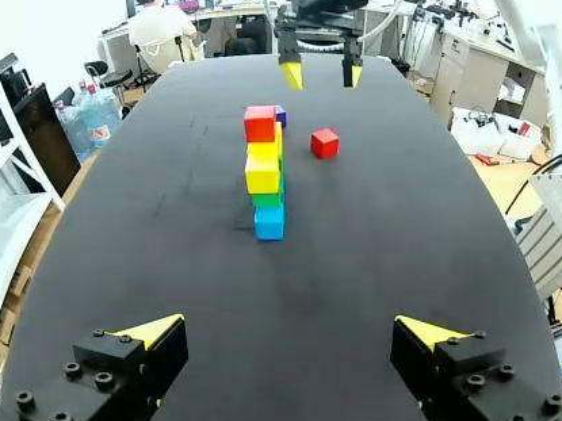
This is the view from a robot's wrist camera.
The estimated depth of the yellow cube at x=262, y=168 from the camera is 27.3 cm.
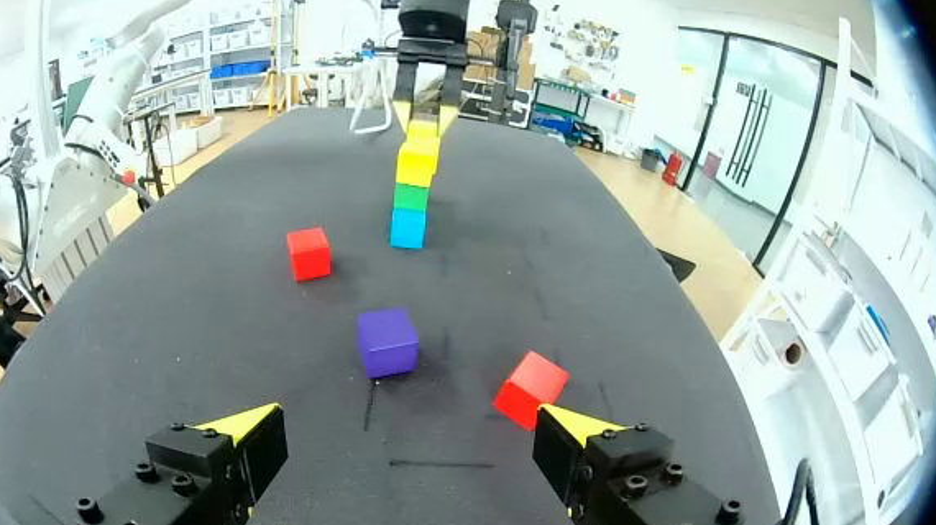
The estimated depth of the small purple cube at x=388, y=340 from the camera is 19.7 cm.
